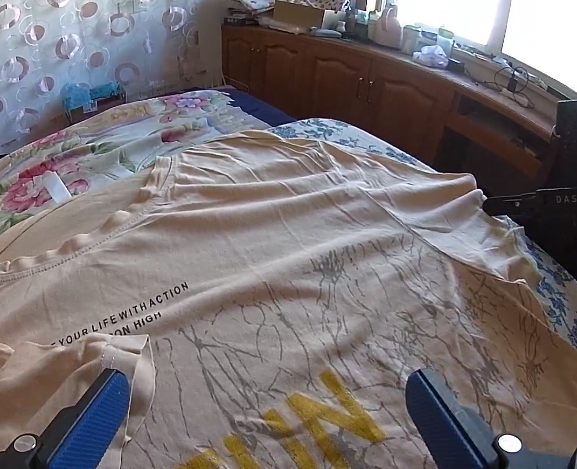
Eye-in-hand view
Give me the depth of the pale peach cotton T-shirt located at <274, 264>. Reply in plain English.
Estimated at 20.5 centimetres.

Tell me the distance from the viewpoint to the spot at <375, 92>. Reply in plain English.
It's about 128.5 centimetres away.

Tell me the distance from the camera to the spot at <236, 345>. Reply in plain English.
Depth: 16.2 centimetres.

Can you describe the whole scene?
A wrinkled beige T-shirt with dark and yellow printing is spread out in front of a gripper with blue fingers. Behind it are floral fabrics and a patterned curtain or wall covering. Brown wooden cabinets with assorted items on top stand near a bright window.

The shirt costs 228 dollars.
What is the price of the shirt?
228 dollars

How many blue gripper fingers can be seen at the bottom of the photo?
Two blue gripper fingers can be seen.

Ranking the spot at <257, 301> and the spot at <450, 53> by distance from the camera, which comes out farther? Reply in plain English.
The farther one is the spot at <450, 53>.

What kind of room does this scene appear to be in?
A bedroom

